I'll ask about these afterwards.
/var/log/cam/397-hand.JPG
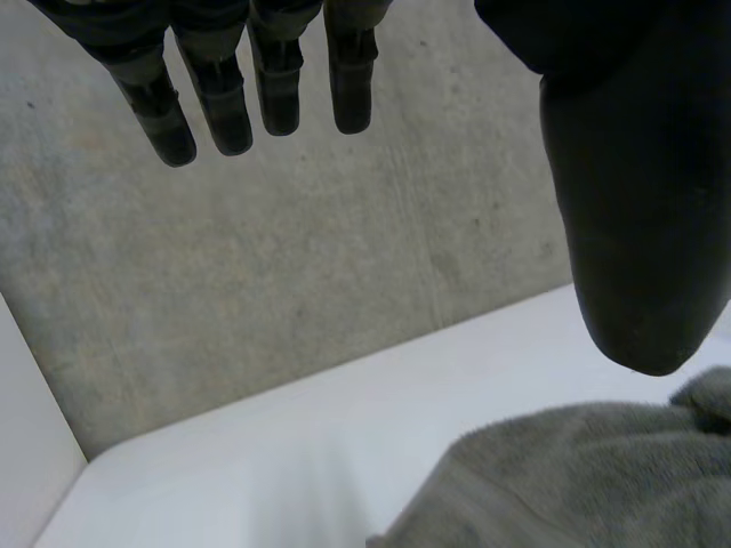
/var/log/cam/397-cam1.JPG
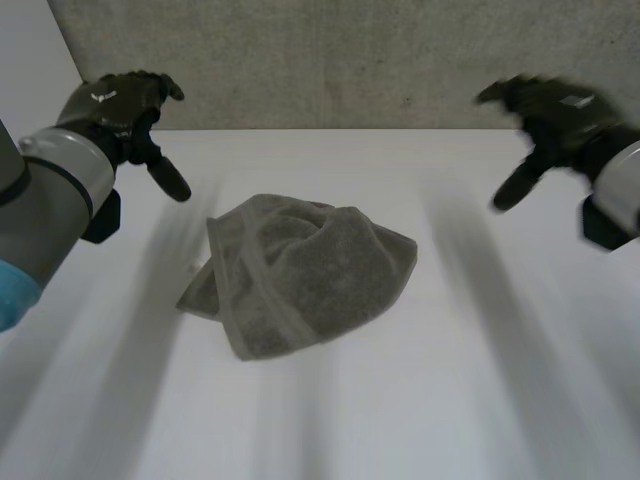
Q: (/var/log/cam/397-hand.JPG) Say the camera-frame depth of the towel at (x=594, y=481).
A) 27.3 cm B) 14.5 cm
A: A) 27.3 cm
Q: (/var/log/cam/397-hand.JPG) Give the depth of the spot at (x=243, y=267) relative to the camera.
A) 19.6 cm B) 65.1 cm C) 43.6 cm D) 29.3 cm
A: B) 65.1 cm
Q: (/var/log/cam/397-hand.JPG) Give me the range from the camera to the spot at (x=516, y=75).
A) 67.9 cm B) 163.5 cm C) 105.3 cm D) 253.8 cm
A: A) 67.9 cm
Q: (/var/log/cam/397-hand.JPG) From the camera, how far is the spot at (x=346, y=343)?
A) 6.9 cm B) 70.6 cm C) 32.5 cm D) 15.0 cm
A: B) 70.6 cm
